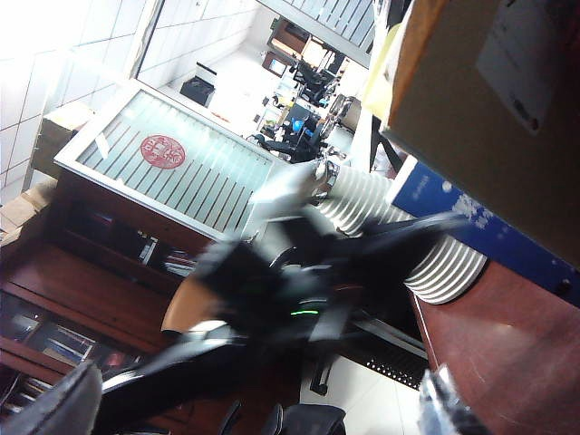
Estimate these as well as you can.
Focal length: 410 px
distance from the surface at (66, 188) to the surface at (335, 282) is roughly 2.68 m
The z-distance from the camera to the surface at (226, 85) is 4.34 m.
Measured in 3D, the distance from the surface at (119, 170) to the surface at (57, 245) is 0.85 m.
The depth offset of the surface at (57, 245) relative to the surface at (119, 170) is 0.44 m.
The distance of the surface at (445, 298) from the surface at (226, 85) is about 4.16 m.
In this image, the surface at (66, 188) is behind the surface at (445, 298) by roughly 1.97 m.
Of the two, the surface at (215, 223) and the surface at (335, 282), the one nearest the camera is the surface at (335, 282).
